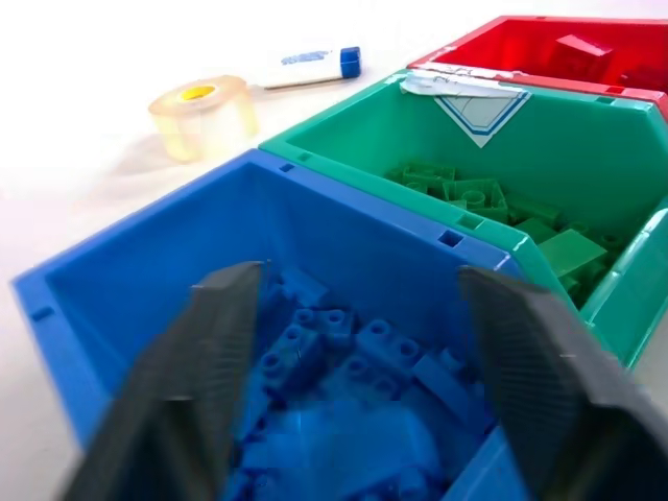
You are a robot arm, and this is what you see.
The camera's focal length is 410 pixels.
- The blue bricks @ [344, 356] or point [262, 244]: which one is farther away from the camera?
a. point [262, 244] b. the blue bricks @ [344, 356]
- a. point [262, 244]
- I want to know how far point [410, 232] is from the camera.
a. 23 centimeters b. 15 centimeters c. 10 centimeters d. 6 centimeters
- b. 15 centimeters
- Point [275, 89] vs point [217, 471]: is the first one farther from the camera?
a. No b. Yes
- b. Yes
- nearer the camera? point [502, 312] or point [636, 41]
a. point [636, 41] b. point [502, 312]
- b. point [502, 312]
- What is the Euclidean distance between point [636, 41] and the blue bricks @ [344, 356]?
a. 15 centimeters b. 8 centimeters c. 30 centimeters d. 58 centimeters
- c. 30 centimeters
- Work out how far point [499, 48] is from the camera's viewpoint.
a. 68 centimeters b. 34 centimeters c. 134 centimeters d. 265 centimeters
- b. 34 centimeters
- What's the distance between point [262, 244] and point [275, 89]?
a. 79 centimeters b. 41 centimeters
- b. 41 centimeters
